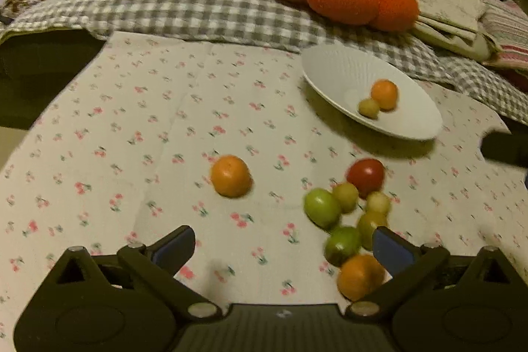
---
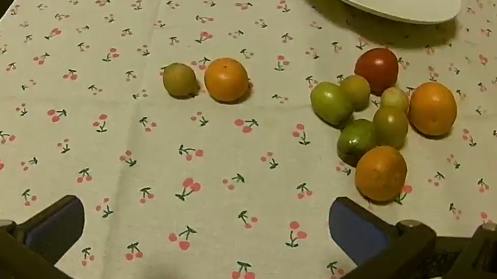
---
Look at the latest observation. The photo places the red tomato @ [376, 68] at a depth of 11.4 inches.
